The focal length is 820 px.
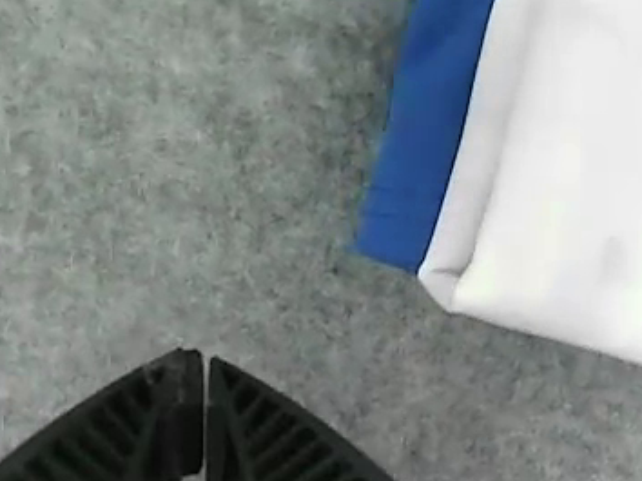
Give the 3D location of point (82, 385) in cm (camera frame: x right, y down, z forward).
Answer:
(-7.1, 4.3, 24.0)

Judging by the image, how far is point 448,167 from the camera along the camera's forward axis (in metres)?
0.203

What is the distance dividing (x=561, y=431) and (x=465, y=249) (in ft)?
0.306

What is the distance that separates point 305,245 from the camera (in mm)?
240

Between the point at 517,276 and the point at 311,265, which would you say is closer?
the point at 517,276

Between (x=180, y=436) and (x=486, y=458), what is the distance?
0.531 feet

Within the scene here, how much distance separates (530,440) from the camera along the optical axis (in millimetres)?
261

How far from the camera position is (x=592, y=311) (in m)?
0.198

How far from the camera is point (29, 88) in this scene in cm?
22.1

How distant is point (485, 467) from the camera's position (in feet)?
0.855

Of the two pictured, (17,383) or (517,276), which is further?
(17,383)

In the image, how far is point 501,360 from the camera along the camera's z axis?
0.834 ft

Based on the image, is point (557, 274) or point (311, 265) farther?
point (311, 265)

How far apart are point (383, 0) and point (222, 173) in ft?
0.215

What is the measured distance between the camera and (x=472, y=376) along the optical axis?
254 mm

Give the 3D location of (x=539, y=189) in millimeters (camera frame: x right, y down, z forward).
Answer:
(49, -11, 189)

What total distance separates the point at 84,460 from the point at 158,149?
13.9 centimetres
